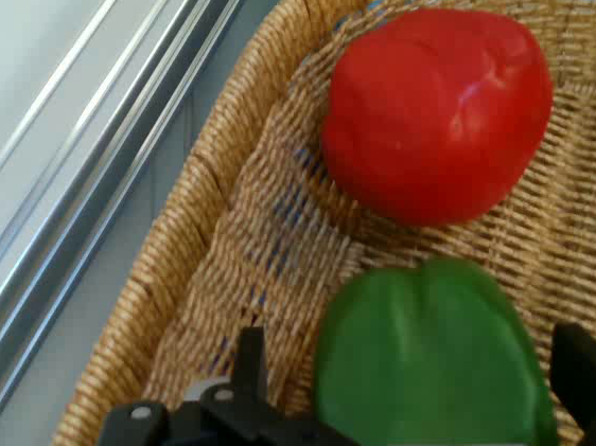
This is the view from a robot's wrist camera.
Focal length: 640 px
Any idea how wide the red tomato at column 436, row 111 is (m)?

About 0.074 m

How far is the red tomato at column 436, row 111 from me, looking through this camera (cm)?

About 19.8 cm

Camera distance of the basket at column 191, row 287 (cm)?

About 20.5 cm

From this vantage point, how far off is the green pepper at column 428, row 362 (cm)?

About 16.9 cm

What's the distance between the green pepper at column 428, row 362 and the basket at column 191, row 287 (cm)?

About 7.9 cm

